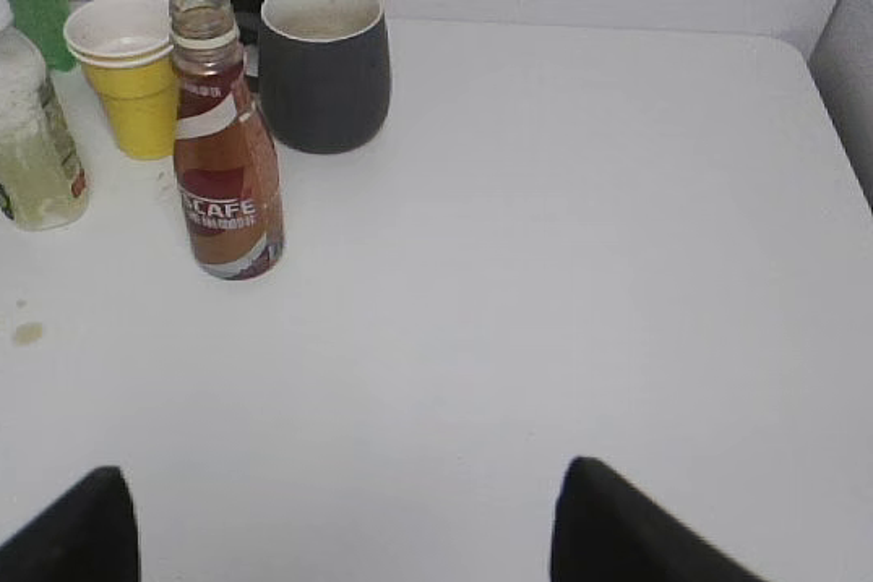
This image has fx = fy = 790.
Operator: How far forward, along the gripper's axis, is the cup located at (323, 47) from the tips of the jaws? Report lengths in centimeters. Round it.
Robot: 41
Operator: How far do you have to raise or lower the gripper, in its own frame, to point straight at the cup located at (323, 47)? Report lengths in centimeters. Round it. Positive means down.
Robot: -5
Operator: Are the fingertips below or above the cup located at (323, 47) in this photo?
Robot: below
